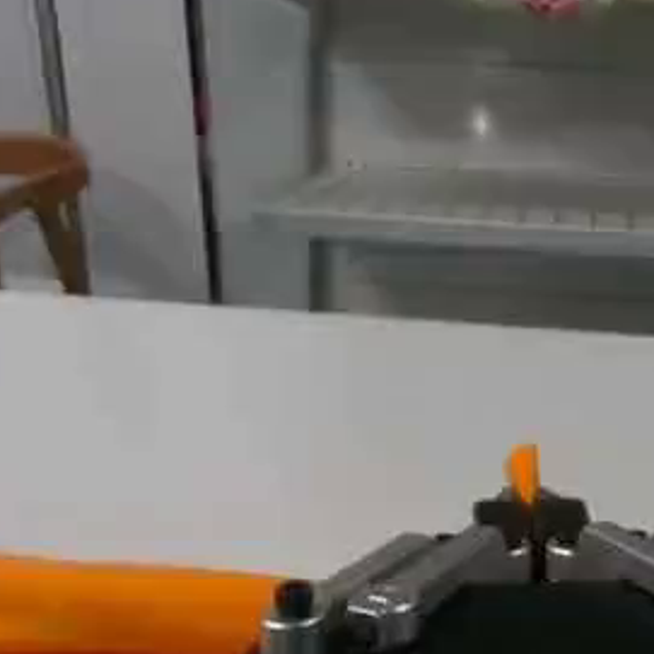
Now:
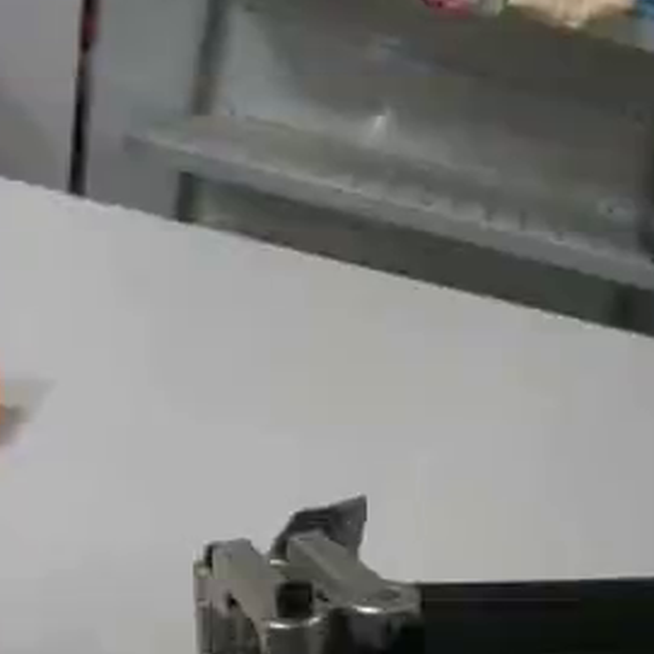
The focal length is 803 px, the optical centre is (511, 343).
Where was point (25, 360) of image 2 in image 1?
[189, 545]
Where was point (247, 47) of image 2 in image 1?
[352, 97]
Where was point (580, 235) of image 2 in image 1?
out of view
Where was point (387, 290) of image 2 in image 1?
[565, 352]
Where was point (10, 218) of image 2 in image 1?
[154, 348]
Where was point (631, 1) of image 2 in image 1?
out of view
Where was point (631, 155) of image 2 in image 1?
out of view
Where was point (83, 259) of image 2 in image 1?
[233, 384]
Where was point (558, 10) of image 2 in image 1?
out of view
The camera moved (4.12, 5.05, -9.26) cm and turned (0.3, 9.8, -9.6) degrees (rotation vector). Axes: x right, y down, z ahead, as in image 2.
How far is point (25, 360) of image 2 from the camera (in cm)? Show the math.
Match in image 1: (189, 545)
Lens distortion: small
With the camera's turn undone = (189, 545) rotated by (-0.3, -9.8, 9.6) degrees = (-18, 495)
Shift in y = 495 - 360 = 135 px
Pixels from centre = 495 - 343 = 152 px
Depth = (focal length × move down - pixels from centre × move ahead) / shift = (803 × 5.05 - 152 × (-9.26)) / 135 = (4055.15 - (-1407.52)) / 135 = 5462.67 / 135 = 40.5 cm
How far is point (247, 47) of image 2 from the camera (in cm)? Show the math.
Match in image 1: (352, 97)
Lens distortion: small
With the camera's turn undone = (352, 97) rotated by (-0.3, -9.8, 9.6) degrees = (250, 55)
Shift in y = 55 - 47 = 8 px, too small to triangulate
Depth by eye ≈ 157.1 cm
